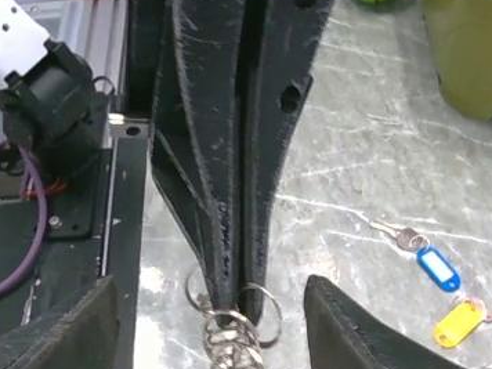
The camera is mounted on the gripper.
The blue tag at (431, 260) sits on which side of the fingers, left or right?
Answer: right
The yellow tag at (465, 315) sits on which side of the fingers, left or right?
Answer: right
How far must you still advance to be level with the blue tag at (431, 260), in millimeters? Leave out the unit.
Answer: 218
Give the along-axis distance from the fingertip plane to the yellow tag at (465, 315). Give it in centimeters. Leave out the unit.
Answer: 16.2
